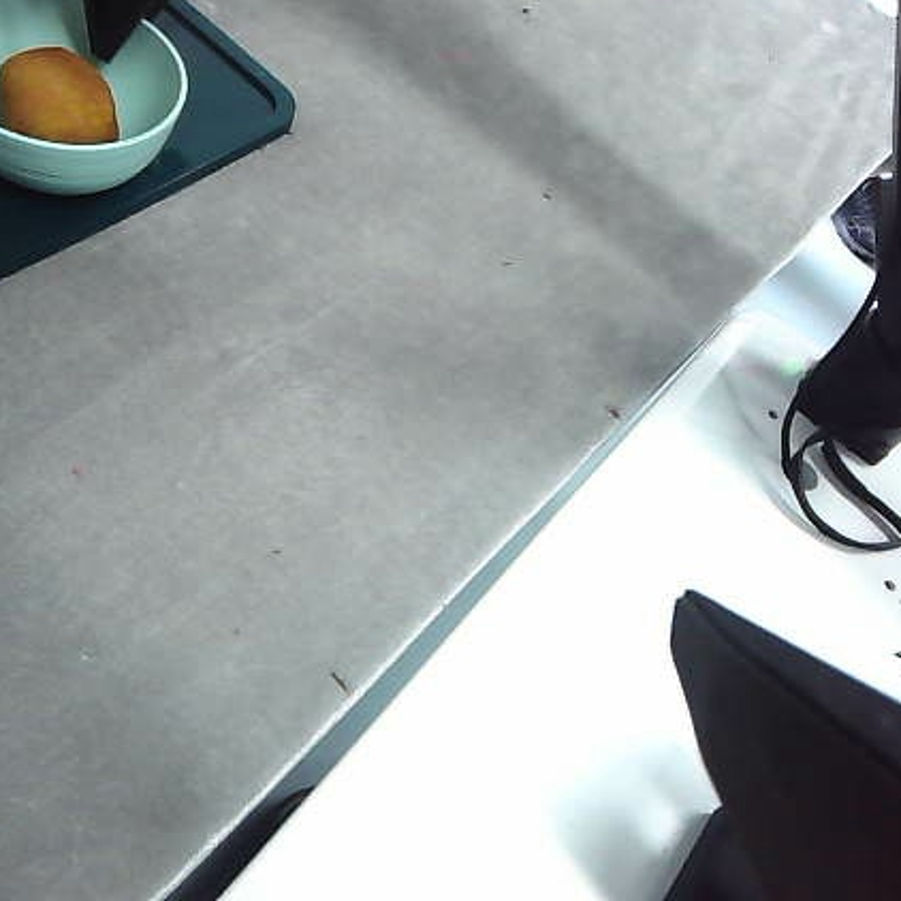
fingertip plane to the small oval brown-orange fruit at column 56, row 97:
0.385 m.
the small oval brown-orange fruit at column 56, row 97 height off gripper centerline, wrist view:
Up: 0.039 m.
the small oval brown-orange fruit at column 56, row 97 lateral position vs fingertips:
Left: 0.127 m.
